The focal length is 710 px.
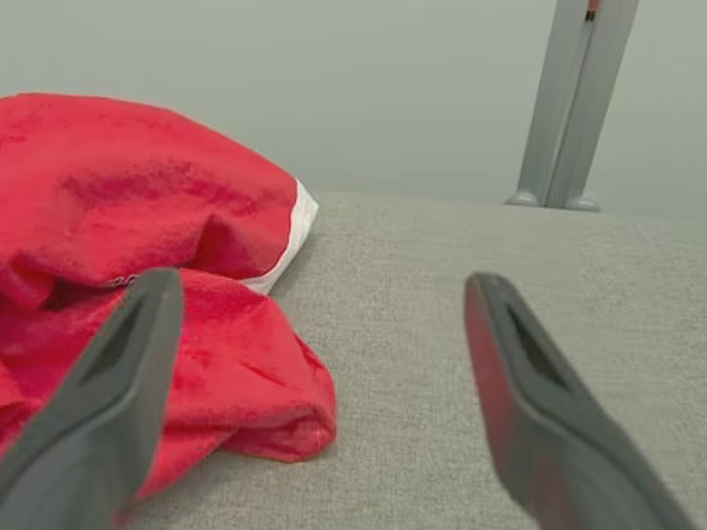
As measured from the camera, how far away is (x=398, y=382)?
33.9 centimetres

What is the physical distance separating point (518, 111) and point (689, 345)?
445 millimetres

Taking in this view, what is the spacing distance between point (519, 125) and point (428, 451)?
0.551 meters

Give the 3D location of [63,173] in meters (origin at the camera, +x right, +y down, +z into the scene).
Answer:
(-0.122, -0.039, 0.285)

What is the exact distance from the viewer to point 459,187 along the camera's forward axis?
0.820m

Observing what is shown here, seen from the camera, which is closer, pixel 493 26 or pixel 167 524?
pixel 167 524

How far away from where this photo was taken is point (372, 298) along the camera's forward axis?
0.393 metres

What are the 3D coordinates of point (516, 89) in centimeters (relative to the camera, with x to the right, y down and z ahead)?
(17.3, -18.7, 76.1)

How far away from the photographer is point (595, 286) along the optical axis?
423 millimetres

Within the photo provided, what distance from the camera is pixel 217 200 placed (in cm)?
36.7

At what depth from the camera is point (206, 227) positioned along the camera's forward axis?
334 millimetres

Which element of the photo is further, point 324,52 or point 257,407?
point 324,52

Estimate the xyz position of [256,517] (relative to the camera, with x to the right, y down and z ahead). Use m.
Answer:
(-0.038, 0.099, 0.273)

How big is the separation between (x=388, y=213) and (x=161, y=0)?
407mm

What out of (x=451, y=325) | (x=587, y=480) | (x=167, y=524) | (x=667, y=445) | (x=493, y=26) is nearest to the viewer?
(x=587, y=480)

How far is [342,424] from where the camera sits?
314mm

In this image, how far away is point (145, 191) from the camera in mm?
328

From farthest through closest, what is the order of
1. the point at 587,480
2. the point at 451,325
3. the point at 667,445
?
the point at 451,325 > the point at 667,445 > the point at 587,480

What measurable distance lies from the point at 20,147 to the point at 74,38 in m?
0.495

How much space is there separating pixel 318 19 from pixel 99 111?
0.410 meters

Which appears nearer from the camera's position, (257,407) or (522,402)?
(522,402)

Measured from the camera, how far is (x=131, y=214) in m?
0.312

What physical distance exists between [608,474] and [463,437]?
0.805 feet
